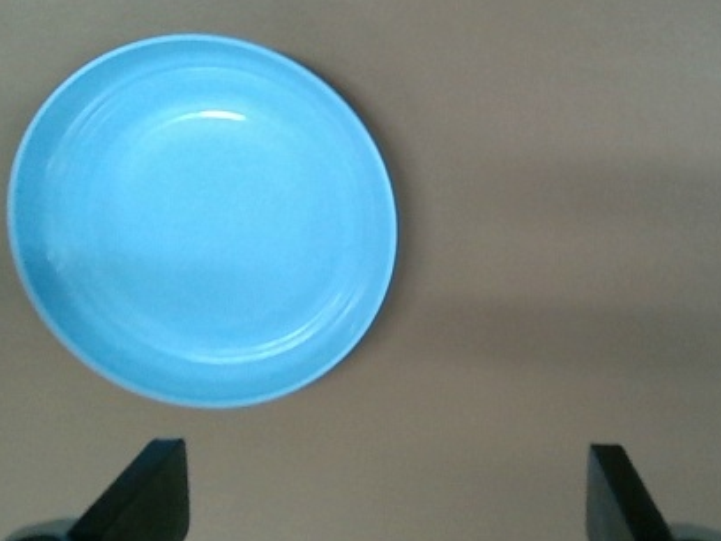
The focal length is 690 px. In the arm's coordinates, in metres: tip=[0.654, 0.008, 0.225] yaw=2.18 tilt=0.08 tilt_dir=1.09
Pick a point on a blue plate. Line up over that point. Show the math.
Blue plate: pixel (200, 207)
Where the gripper would land: (401, 245)
Gap right in the picture ≈ -0.109 m
Gap up in the picture ≈ 0.024 m
Picture right, in the arm's axes = (cos(yaw), sin(yaw)) = (cos(2.18), sin(2.18)) = (-0.572, 0.820)
Picture up, in the arm's axes = (-sin(yaw), cos(yaw)) = (-0.820, -0.572)
Move = gap right × picture right + gap up × picture up = -0.109 × (-0.572, 0.820) + 0.024 × (-0.820, -0.572) = (0.043, -0.103) m
Goal = tip + move = (0.654, 0.008) + (0.043, -0.103) = (0.697, -0.095) m
Distance to move = √(0.043² + (-0.103)²) = 0.112 m
Lined up before the move (within 0.02 m)? 0.112 ≥ 0.02, so no
